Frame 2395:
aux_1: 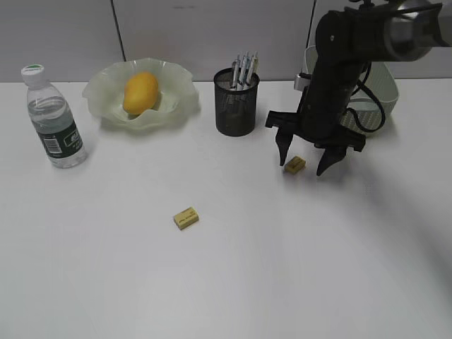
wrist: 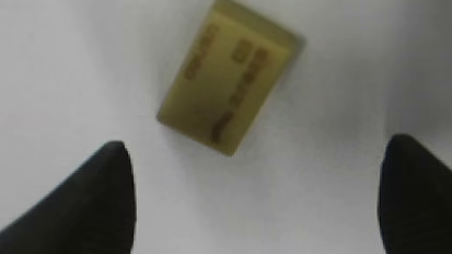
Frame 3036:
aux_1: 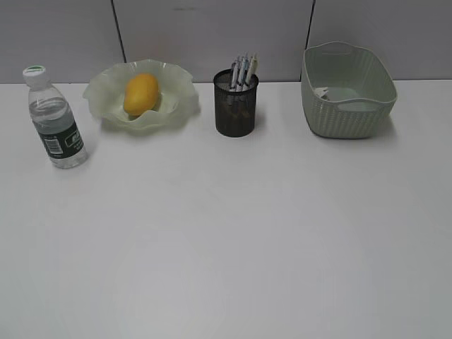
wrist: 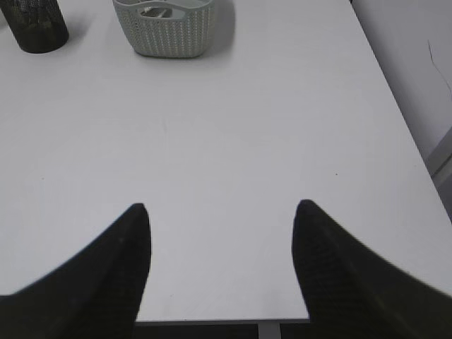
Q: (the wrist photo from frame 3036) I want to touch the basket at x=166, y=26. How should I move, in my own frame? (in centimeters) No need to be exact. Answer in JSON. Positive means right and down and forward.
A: {"right_cm": -7, "down_cm": -4, "forward_cm": 41}
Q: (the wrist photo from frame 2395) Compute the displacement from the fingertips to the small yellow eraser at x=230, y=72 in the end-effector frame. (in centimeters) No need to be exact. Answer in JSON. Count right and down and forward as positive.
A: {"right_cm": -1, "down_cm": -2, "forward_cm": 1}
